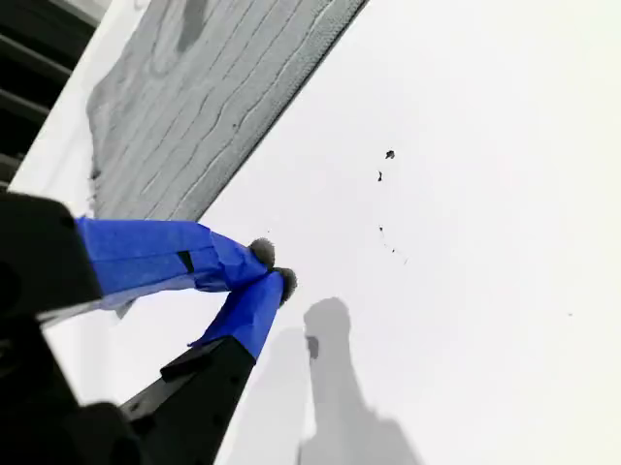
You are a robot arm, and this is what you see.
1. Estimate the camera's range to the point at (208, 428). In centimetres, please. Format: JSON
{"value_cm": 8.5}
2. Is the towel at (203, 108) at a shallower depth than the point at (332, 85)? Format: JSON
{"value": false}
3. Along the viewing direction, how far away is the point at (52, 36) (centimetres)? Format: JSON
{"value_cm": 209.8}
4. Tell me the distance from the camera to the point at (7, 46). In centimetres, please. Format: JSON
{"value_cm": 196.4}
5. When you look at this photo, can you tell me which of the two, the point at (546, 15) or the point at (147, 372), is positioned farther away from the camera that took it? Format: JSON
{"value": "point at (147, 372)"}
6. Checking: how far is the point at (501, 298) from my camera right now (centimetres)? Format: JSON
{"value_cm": 12.1}
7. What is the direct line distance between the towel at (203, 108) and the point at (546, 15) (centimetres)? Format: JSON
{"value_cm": 20.6}
